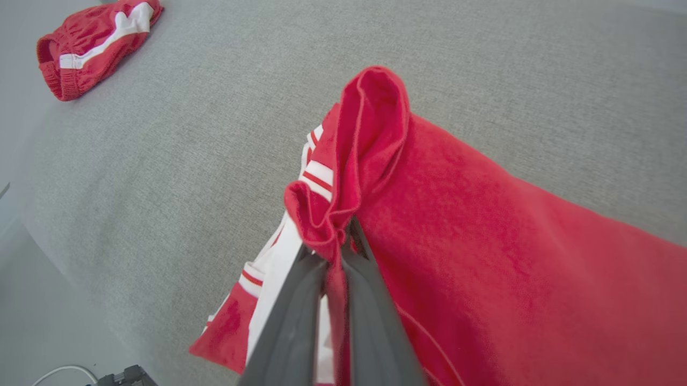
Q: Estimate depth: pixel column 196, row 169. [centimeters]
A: 22.6 cm
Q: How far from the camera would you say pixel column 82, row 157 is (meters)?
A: 0.285 m
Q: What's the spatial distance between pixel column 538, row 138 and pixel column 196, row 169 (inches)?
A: 10.2 in
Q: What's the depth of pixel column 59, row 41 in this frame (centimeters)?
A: 33.1 cm
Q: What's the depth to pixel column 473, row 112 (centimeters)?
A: 18.4 cm
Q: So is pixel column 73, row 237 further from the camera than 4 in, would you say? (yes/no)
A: Yes
